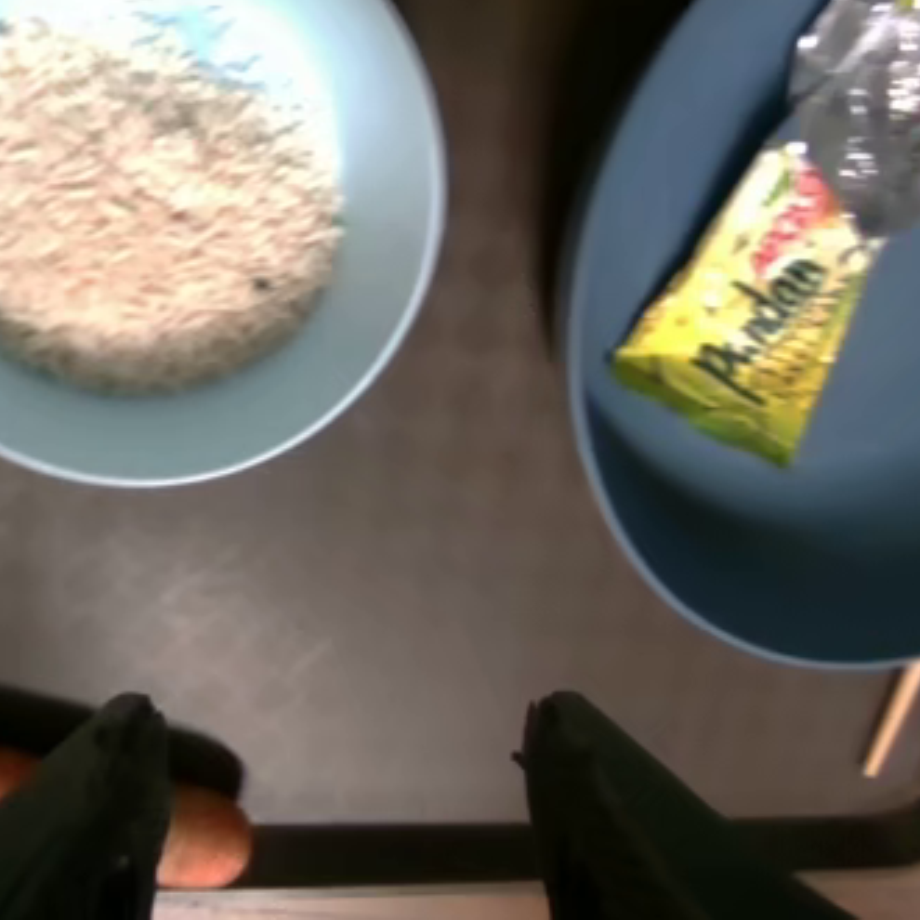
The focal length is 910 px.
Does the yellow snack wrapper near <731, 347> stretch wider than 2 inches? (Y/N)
Y
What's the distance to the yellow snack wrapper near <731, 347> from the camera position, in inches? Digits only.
9.8
